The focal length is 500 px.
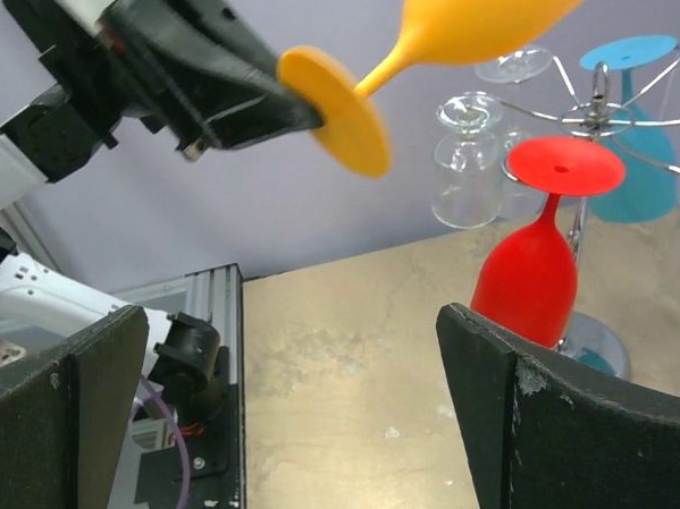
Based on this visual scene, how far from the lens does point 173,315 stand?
57.5 centimetres

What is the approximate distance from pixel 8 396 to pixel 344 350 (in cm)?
63.5

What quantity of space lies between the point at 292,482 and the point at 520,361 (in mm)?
529

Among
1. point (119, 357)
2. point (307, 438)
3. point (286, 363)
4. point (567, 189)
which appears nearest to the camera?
point (119, 357)

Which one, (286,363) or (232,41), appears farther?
(286,363)

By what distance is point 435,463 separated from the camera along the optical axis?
1.818 feet

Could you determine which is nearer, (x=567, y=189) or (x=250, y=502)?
(x=567, y=189)

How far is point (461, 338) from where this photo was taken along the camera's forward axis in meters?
0.133

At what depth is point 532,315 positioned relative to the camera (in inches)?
16.55

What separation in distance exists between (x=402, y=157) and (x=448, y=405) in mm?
392

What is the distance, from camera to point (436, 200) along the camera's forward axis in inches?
19.65

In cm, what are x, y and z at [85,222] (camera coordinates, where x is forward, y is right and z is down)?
(77.8, -41.9, -5.3)

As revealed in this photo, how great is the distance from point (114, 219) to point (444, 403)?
0.579 m

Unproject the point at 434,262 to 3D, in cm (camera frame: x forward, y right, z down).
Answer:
(80.9, 14.9, 1.3)

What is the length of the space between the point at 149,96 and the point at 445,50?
166 mm

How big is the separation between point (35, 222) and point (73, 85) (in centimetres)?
52.2

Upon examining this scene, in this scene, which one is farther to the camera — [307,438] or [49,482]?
[307,438]

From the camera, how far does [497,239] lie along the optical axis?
826 millimetres

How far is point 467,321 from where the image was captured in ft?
0.426

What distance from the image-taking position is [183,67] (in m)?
0.259

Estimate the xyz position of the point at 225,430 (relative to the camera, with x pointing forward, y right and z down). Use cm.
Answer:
(60.9, -14.6, 22.3)

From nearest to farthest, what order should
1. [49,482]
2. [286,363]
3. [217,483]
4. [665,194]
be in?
[49,482] → [665,194] → [217,483] → [286,363]

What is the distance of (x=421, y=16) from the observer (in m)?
0.246
